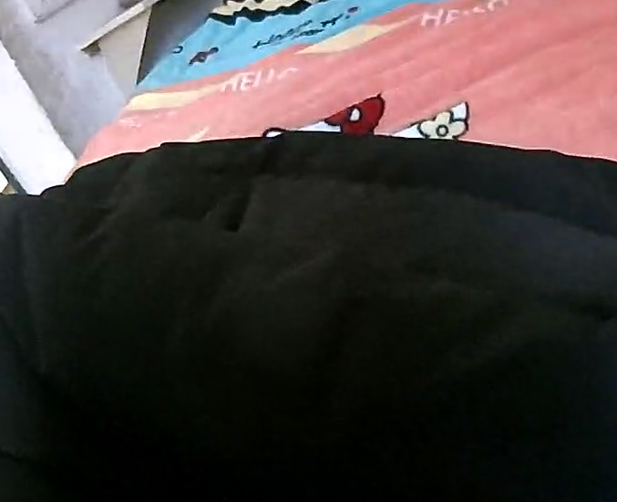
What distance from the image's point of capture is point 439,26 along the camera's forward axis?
1.906 feet

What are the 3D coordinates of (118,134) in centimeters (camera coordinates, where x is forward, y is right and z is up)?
(86.0, -31.2, 18.9)

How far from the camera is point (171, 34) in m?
1.269

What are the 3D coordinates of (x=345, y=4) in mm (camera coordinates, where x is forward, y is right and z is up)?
(859, 38, 400)

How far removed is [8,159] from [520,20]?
125.1 centimetres

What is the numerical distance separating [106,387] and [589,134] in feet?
1.052

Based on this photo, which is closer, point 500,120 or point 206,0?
point 500,120

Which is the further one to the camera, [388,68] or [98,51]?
[98,51]

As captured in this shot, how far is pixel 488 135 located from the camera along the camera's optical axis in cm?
37.1

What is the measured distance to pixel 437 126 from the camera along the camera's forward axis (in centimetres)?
40.8

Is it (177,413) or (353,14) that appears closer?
(177,413)

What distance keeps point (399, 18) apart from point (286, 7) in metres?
0.400

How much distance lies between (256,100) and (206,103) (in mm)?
129

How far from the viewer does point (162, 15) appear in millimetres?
1234

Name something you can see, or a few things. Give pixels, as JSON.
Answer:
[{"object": "jacket", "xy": [453, 355]}]

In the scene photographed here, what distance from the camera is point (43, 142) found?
1.217 metres

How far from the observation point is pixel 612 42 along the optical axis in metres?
0.407

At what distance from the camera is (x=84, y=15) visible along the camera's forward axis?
4.071 feet
